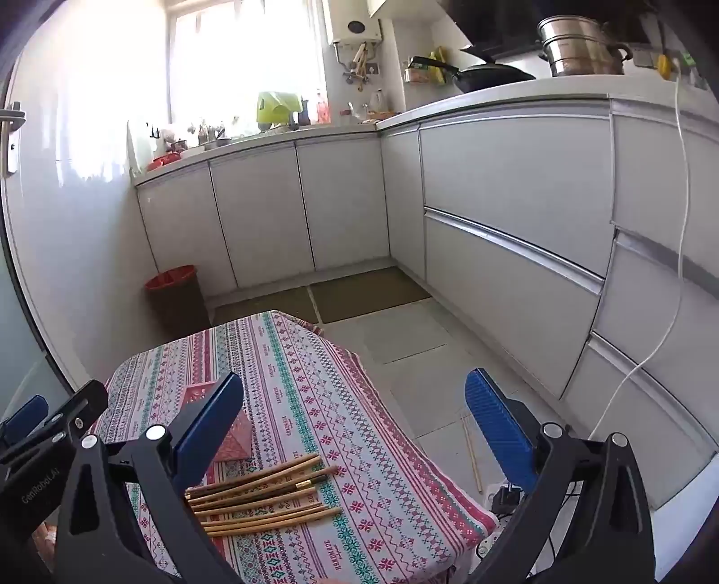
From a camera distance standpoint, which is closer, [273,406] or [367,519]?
[367,519]

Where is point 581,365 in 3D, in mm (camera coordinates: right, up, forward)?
(491, -149, 437)

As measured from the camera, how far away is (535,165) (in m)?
0.45

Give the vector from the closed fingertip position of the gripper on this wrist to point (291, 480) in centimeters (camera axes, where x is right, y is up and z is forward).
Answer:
(-8.3, -20.3, 16.8)

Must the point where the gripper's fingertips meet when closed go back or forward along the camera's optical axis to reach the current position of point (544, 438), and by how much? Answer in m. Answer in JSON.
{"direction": "back", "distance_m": 0.069}

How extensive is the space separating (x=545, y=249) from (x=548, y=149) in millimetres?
219

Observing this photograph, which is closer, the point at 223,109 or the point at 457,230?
the point at 457,230

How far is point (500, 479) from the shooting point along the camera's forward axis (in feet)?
1.51

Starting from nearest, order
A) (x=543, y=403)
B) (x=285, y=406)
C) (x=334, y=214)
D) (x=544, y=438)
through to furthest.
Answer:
(x=544, y=438) < (x=285, y=406) < (x=543, y=403) < (x=334, y=214)

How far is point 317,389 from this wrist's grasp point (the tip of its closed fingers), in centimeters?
35.3

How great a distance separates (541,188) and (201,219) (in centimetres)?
129.9

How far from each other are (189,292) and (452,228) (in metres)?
1.05

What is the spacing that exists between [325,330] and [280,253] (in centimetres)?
47.9

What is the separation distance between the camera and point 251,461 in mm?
329

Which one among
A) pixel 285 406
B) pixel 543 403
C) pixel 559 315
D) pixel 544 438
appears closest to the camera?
pixel 544 438

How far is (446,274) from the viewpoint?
0.97 meters

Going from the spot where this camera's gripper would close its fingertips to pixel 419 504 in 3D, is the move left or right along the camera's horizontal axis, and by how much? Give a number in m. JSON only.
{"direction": "right", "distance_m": 0.076}

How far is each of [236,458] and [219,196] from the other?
113.3 cm

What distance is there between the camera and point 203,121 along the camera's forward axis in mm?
1339

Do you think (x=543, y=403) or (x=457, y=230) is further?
(x=457, y=230)

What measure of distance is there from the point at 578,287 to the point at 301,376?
0.58m

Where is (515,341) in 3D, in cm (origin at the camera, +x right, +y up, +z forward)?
(44.3, -12.2, 66.7)

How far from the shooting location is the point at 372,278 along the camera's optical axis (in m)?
1.43

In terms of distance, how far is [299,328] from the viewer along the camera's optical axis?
627 millimetres

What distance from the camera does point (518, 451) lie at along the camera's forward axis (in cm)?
6.5

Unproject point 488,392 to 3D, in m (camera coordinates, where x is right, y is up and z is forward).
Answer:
(0.050, -0.036, 0.091)

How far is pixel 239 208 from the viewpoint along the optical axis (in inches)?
45.38
